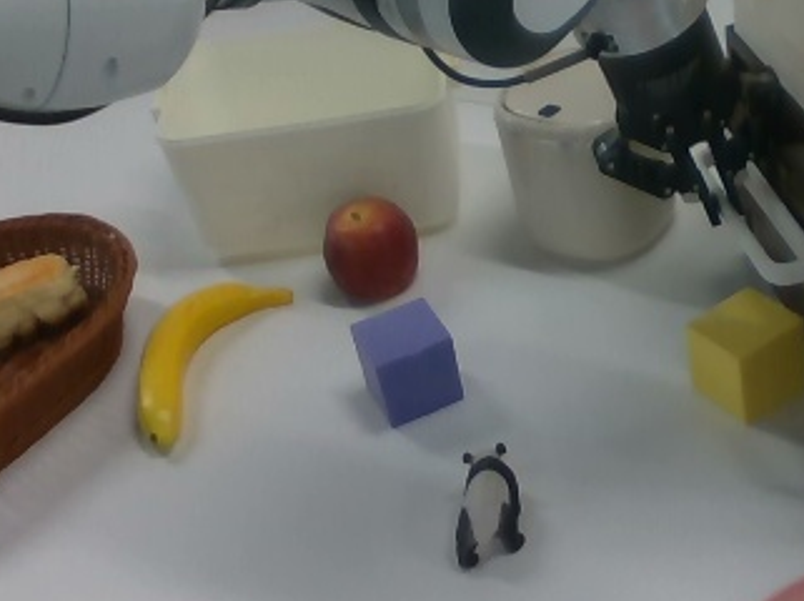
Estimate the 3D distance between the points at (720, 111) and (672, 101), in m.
0.056
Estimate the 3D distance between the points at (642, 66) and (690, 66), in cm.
3.0
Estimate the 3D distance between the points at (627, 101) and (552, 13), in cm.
15.0
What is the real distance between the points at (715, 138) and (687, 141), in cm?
1.8
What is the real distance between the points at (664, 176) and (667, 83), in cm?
10.6
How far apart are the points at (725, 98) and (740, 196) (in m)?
0.088
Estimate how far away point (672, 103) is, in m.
0.918
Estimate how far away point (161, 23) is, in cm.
62.7
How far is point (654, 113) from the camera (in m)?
0.925
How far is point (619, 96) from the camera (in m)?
0.930
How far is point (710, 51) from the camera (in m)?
0.916
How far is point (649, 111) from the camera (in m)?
0.924
